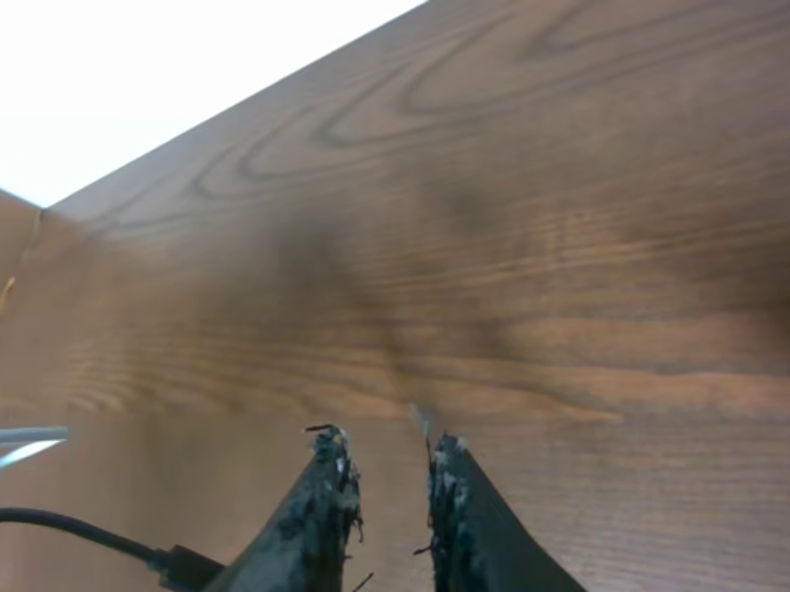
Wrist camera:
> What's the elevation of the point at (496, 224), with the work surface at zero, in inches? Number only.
0.0
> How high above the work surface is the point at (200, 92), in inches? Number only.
1.3
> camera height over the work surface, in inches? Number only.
10.1
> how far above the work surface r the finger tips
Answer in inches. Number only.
7.0
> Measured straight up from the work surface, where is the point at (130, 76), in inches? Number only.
3.6
